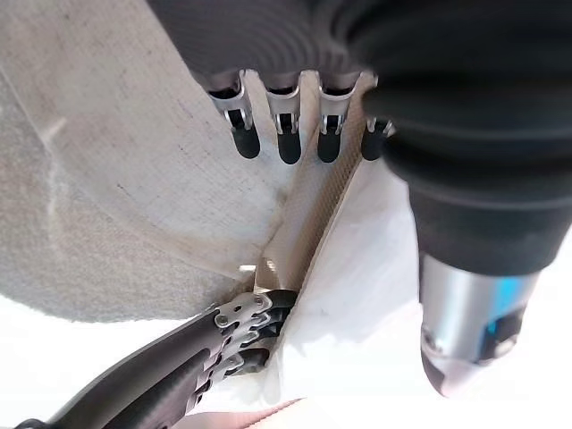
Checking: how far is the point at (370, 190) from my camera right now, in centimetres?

Approx. 17.5 centimetres.

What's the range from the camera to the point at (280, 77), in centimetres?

Approx. 11.5 centimetres.

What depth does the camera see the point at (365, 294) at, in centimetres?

Approx. 19.5 centimetres.

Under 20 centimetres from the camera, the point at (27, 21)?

Yes.

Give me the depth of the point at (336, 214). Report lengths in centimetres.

Approx. 18.2 centimetres.

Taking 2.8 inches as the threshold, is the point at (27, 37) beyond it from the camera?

Yes.

